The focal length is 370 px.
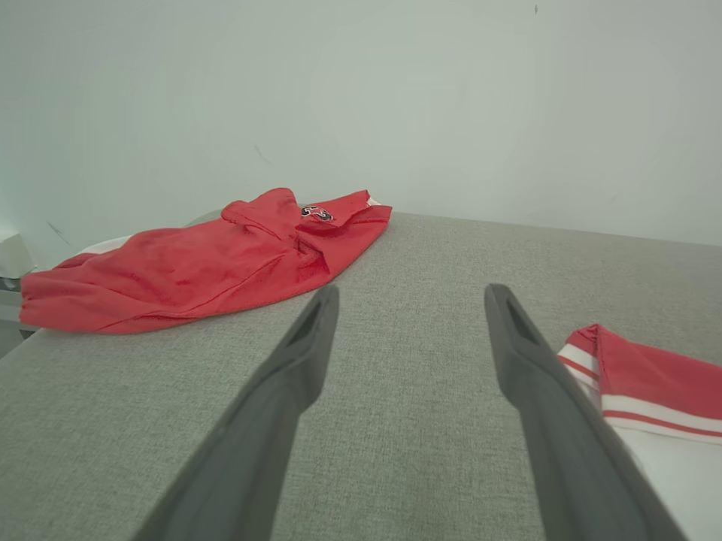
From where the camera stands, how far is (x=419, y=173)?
1.891ft

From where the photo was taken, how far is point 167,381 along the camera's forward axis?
240 mm

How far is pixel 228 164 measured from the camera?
63.6cm

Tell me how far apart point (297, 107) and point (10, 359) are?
1.483 ft

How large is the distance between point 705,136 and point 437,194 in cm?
40.4

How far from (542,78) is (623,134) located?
0.487 feet

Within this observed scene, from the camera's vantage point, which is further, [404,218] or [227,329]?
[404,218]

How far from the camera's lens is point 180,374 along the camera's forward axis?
0.799 ft

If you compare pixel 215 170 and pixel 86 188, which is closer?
pixel 215 170

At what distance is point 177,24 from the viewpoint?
54.4cm

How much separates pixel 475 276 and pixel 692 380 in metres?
0.165

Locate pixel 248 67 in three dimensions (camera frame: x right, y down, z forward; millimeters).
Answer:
(-166, -302, 553)

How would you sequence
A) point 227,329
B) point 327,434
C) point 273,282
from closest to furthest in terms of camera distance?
point 327,434 < point 227,329 < point 273,282

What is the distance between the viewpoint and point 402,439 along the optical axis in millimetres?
196

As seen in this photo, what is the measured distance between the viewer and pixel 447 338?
25.0cm

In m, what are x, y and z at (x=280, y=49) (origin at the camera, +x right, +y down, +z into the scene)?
(-0.117, -0.319, 0.532)

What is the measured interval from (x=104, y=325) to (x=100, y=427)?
8.3 centimetres

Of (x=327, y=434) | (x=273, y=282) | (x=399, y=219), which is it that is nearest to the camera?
(x=327, y=434)

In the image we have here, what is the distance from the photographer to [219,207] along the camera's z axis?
0.679 m

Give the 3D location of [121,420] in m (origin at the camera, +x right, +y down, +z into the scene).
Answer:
(-0.134, 0.084, 0.220)

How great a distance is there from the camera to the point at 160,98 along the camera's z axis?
23.80 inches

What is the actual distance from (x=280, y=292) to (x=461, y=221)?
23.5 centimetres

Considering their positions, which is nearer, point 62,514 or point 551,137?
point 62,514
